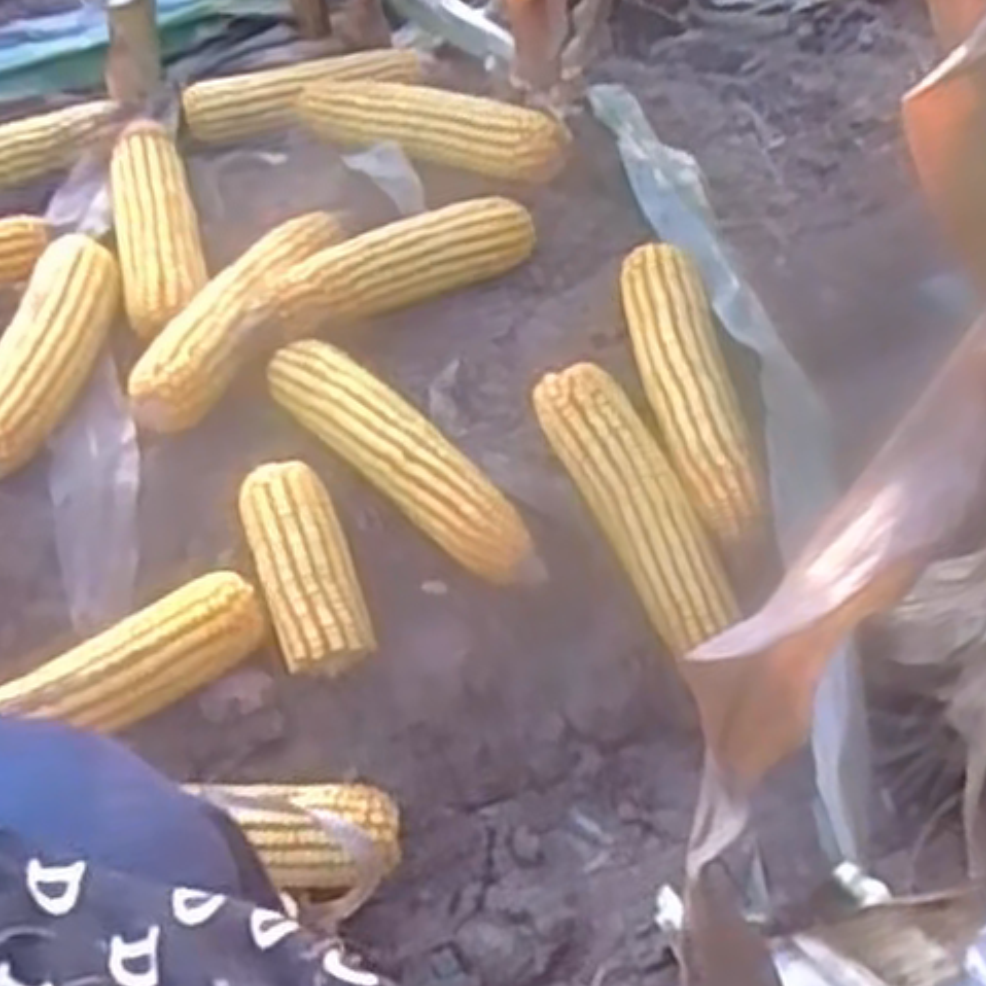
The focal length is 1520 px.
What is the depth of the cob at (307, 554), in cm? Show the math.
Edges: (271, 462), (337, 672)
Real size ~ 13.0 cm
Apparent size = sqrt((337 - 271)**2 + (672 - 462)**2) = 220 px
Distance = focal length * real size / apparent size = 1520 * 13.0 / 220 = 89.8 cm
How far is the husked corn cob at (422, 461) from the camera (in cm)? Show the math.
Edges: (279, 349), (541, 578)
Real size ~ 21.2 cm
Apparent size = sqrt((541 - 279)**2 + (578 - 349)**2) = 348 px
Distance = focal length * real size / apparent size = 1520 * 21.2 / 348 = 92.6 cm
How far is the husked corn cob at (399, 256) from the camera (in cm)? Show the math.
Edges: (266, 310), (534, 220)
Real size ~ 19.3 cm
Apparent size = sqrt((534 - 266)**2 + (310 - 220)**2) = 283 px
Distance = focal length * real size / apparent size = 1520 * 19.3 / 283 = 103.7 cm
